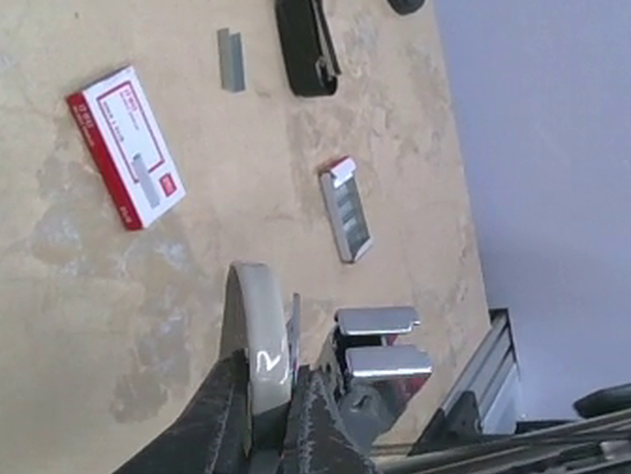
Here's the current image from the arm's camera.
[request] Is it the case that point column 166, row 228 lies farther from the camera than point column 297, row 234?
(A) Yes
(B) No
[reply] B
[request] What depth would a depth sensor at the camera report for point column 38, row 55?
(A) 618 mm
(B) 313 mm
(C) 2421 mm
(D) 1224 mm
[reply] B
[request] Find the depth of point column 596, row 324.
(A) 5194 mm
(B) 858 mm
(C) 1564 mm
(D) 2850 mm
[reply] B
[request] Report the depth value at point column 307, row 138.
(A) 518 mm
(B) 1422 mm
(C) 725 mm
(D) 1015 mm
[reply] A
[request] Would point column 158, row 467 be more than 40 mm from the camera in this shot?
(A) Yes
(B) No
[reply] A
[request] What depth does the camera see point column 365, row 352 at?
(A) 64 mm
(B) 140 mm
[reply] B
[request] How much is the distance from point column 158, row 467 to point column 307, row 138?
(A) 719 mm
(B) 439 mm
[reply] B
